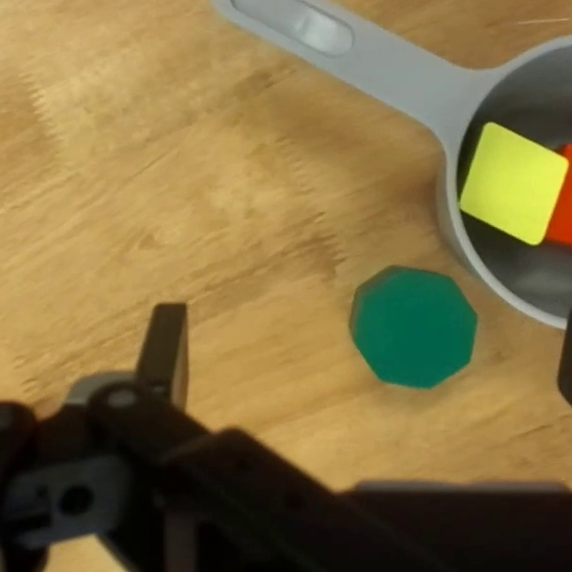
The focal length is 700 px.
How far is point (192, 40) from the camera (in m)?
0.27
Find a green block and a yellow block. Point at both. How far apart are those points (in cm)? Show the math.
Green block: at (412, 312), depth ≈ 22.4 cm
Yellow block: at (514, 183), depth ≈ 22.0 cm
Offset across the image ≈ 5.1 cm
Depth offset = 22.4 − 22.0 = 0.4 cm
Distance = √(offset across the image² + depth offset²) = √(5.1² + 0.4²) = 5.1 cm
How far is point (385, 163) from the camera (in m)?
0.26
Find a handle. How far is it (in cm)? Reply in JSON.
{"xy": [412, 80], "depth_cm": 20.5}
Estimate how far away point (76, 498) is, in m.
0.11
